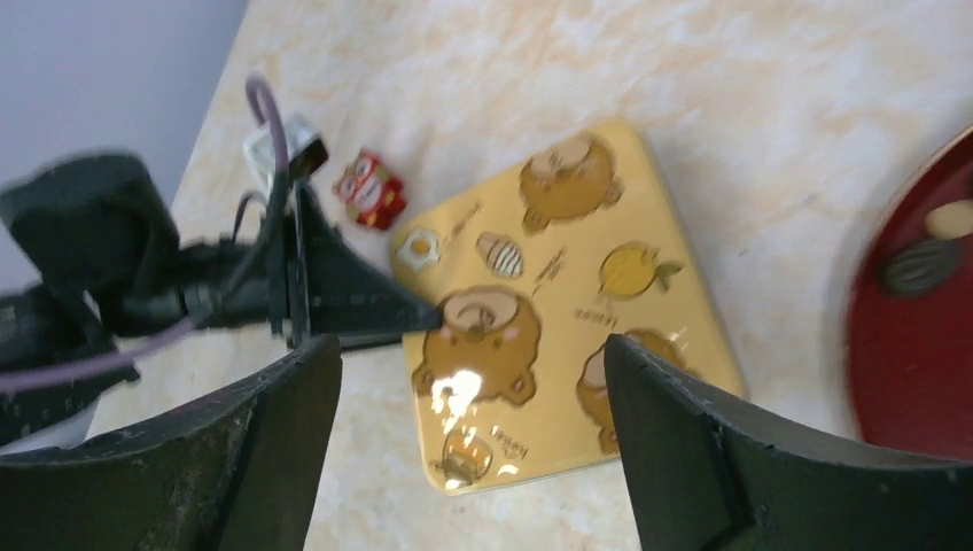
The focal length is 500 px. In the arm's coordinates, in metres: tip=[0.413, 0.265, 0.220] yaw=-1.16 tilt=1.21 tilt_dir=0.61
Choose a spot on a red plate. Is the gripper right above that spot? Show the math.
Red plate: pixel (910, 333)
Spot straight below the gripper: (594, 382)
Offset right in the picture ≈ 0.149 m
Offset up in the picture ≈ 0.022 m
Picture right, in the arm's axes = (cos(yaw), sin(yaw)) = (cos(-1.16), sin(-1.16)) = (0.399, -0.917)
Picture up, in the arm's axes = (-sin(yaw), cos(yaw)) = (0.917, 0.399)
Move = offset right × picture right + offset up × picture up = 0.149 × (0.399, -0.917) + 0.022 × (0.917, 0.399) = (0.080, -0.128) m
Goal = tip + move = (0.413, 0.265) + (0.080, -0.128) = (0.493, 0.137) m
Length of the move = √(0.080² + (-0.128)²) = 0.151 m
Lined up (within 0.02 m)? 0.151 ≥ 0.02, so no
